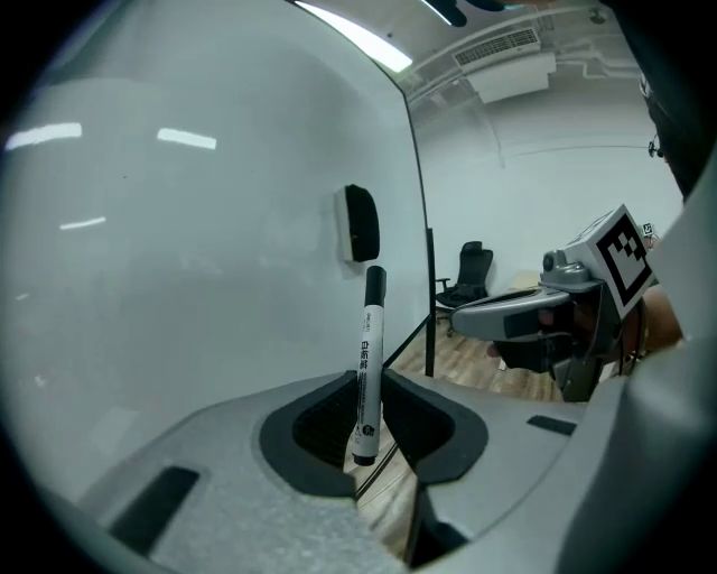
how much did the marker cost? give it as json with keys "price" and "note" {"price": null, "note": "can't tell the price from the photo"}
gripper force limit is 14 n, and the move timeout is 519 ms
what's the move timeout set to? the move timeout is 519 ms.
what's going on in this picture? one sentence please a gripper is holding a marker in front of a whiteboard with an eraser stuck on it, while another hand-held gripper and an office chair can be seen off to the right.
Could you work out the distance between the marker at (369, 357) and the office chair at (472, 271)? A rough figure will do. ~225 centimeters
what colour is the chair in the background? the chair is black.
Is distance camera to the surface at (504, 178) smaller than 60 centimeters? Write 1 for yes and 0 for no. 0
